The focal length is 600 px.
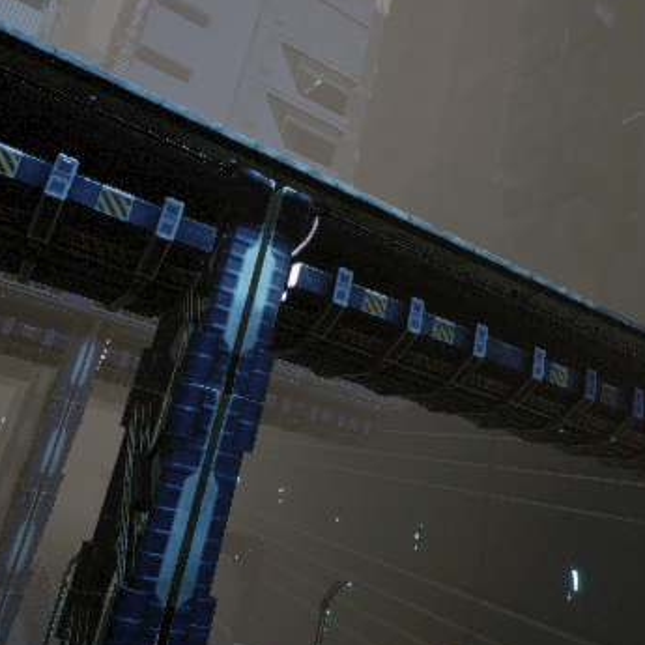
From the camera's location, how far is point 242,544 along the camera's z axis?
31.4 m

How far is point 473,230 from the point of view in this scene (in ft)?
161

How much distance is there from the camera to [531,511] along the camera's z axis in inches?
734

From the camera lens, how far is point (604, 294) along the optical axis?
119 ft

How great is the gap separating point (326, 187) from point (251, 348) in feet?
8.09

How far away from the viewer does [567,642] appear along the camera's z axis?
54.3 ft

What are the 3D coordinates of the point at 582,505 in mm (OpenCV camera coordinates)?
(7232, 5031, 17305)

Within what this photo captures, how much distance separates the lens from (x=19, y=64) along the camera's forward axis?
6.84 metres

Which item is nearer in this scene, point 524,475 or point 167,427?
point 167,427

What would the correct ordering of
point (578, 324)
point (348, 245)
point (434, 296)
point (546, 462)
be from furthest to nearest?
1. point (546, 462)
2. point (578, 324)
3. point (434, 296)
4. point (348, 245)

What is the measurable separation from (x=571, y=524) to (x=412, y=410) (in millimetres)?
8567

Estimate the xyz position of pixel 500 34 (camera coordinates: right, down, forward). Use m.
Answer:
(16.42, -26.89, 54.15)

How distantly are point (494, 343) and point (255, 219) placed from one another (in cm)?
460

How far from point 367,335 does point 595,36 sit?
41.2 metres

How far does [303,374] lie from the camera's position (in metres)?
24.5

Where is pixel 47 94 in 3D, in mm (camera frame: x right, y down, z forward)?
(-3519, -2936, 7369)

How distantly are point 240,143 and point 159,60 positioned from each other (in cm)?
4940

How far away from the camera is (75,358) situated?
20756 millimetres

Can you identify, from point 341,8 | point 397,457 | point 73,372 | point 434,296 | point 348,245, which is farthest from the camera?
point 341,8

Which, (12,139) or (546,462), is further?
(546,462)

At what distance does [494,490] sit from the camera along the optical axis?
66.1ft

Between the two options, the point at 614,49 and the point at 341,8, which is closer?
the point at 614,49

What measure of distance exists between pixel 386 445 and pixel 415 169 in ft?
137
